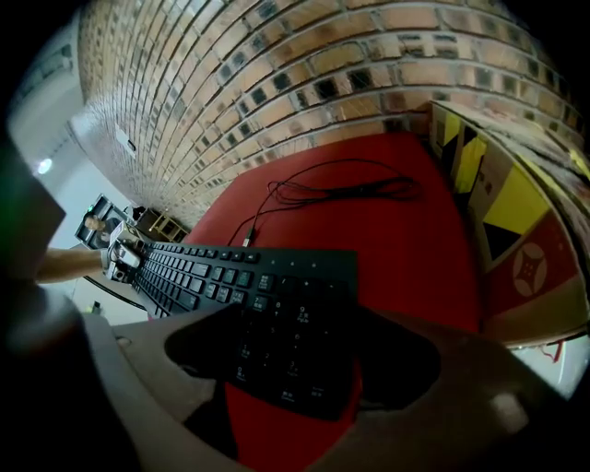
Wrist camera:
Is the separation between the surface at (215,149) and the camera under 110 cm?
yep
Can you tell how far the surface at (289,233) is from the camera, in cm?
19.2 cm
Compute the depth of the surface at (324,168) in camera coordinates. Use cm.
26.1 cm
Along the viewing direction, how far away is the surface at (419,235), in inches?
4.4 in
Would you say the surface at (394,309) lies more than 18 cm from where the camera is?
nope
